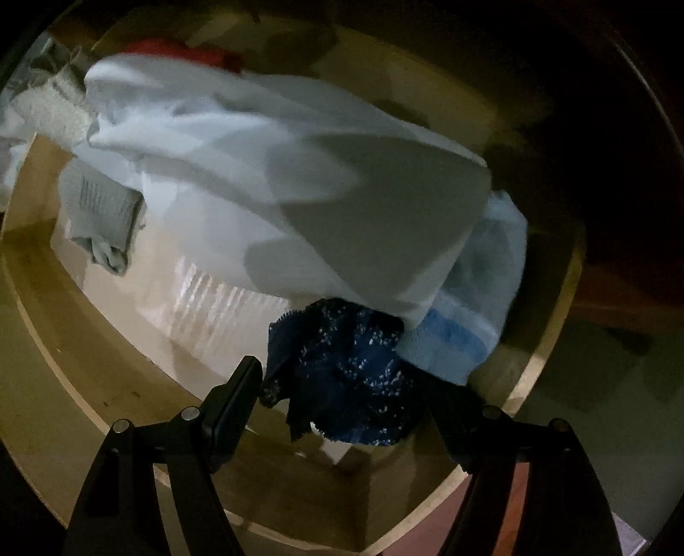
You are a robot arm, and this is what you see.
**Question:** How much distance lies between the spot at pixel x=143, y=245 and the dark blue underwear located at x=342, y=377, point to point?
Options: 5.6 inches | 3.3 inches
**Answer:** 5.6 inches

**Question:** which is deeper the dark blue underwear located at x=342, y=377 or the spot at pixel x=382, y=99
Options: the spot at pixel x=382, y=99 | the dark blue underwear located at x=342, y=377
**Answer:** the spot at pixel x=382, y=99

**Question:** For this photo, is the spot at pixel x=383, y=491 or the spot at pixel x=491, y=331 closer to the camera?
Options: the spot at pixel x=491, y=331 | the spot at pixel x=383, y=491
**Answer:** the spot at pixel x=491, y=331

